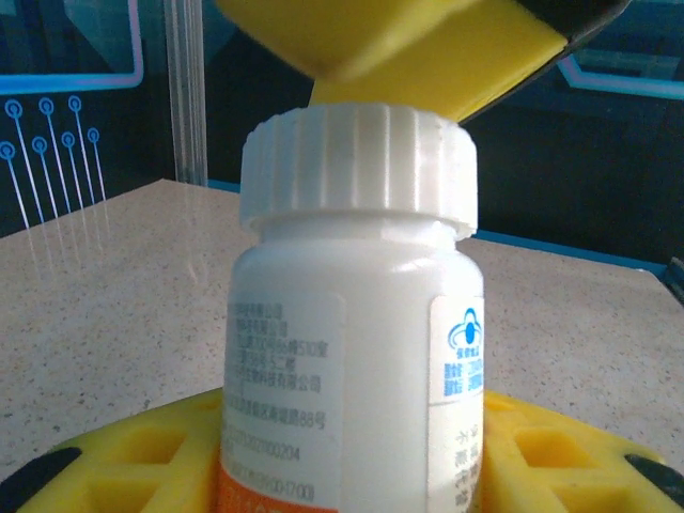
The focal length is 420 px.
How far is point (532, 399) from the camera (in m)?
0.294
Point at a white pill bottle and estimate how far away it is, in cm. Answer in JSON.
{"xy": [354, 353], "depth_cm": 5.2}
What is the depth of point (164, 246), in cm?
45.2
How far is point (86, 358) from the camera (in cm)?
28.7
